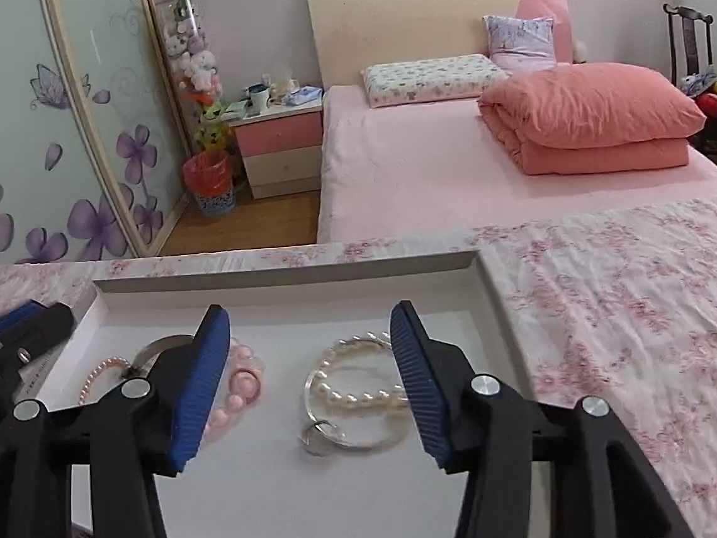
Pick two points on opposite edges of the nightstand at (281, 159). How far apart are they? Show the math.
True span ≈ 47.0 cm
Endpoints: (274, 104), (286, 193)
Apparent span = √((286 − 274)² + (193 − 104)²) = 90 px
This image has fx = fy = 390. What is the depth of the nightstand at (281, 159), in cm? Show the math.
Depth = focal length × true span ÷ apparent span = 390 × 47.0 ÷ 90 = 203.7 cm
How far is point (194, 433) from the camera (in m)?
0.079
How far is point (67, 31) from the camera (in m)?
1.194
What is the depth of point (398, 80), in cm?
163.8
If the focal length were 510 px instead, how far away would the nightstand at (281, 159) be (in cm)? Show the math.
Depth = focal length × true span ÷ apparent span = 510 × 47.0 ÷ 90 = 266.3 cm
